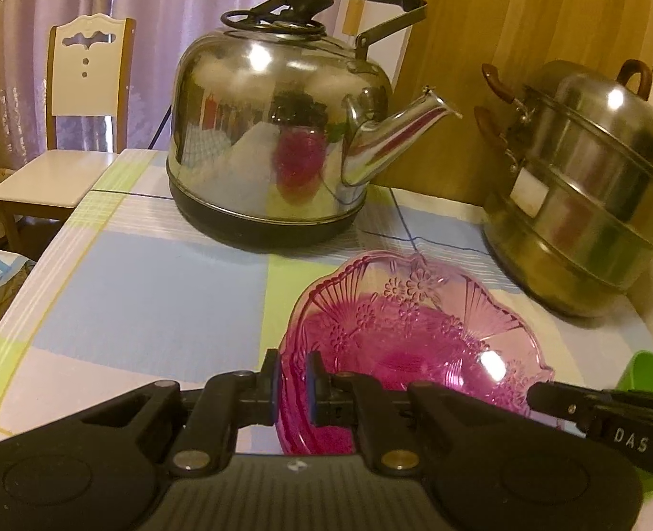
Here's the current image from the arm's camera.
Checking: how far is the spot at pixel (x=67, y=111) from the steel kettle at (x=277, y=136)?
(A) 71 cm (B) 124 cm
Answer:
(B)
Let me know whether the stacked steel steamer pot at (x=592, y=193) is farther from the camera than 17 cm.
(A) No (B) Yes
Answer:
(B)
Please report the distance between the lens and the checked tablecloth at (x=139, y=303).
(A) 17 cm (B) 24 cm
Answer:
(B)
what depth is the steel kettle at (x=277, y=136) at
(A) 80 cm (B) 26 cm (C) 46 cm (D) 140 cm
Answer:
(B)
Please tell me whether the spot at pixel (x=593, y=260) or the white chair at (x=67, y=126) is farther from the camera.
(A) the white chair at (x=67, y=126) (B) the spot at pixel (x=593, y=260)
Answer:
(A)
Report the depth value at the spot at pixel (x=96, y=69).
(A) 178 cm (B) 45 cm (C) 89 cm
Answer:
(C)
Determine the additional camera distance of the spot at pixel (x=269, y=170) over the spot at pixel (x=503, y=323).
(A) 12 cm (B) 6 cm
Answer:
(B)
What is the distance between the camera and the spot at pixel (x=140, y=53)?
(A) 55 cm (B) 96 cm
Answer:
(B)
